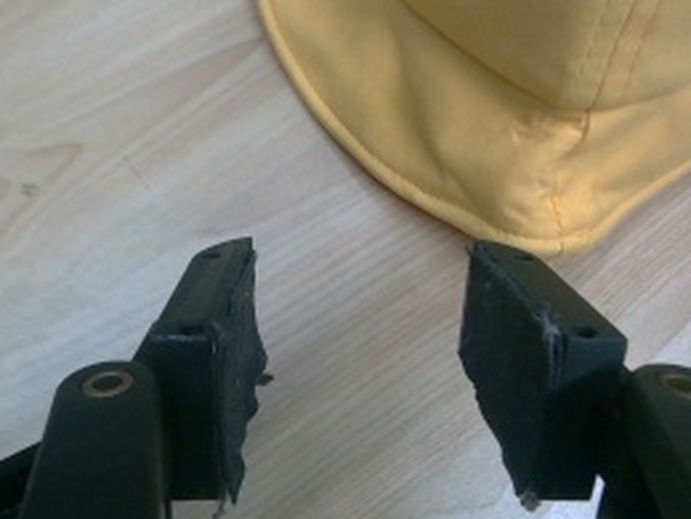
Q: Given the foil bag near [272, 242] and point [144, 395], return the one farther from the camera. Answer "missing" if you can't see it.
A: missing
